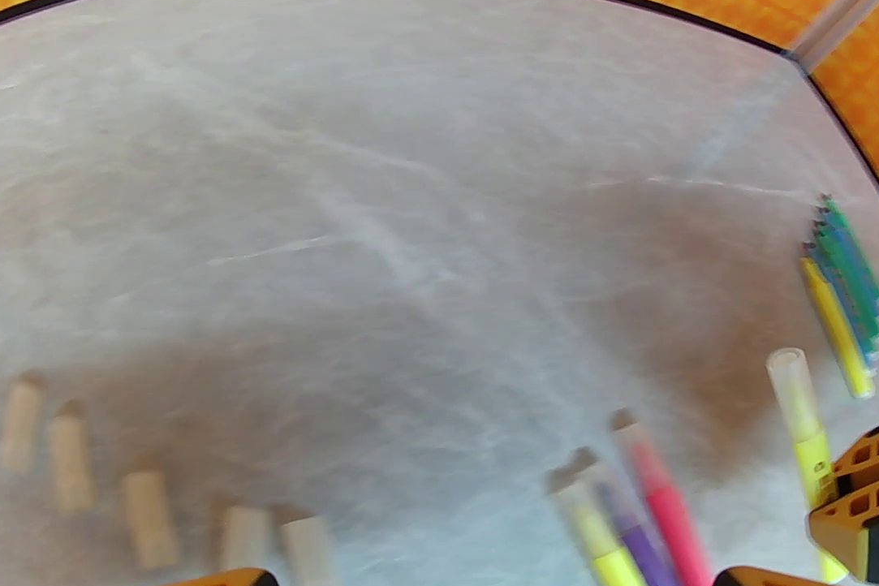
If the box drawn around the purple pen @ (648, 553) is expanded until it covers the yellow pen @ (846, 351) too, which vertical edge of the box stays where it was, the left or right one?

left

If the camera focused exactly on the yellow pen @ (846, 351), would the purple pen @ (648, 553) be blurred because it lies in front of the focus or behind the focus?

in front of the focus

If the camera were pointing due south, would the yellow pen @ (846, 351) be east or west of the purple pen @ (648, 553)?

west

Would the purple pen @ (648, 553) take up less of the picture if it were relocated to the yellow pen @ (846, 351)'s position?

yes

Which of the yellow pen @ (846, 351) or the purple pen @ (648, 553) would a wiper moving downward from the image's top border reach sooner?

the yellow pen

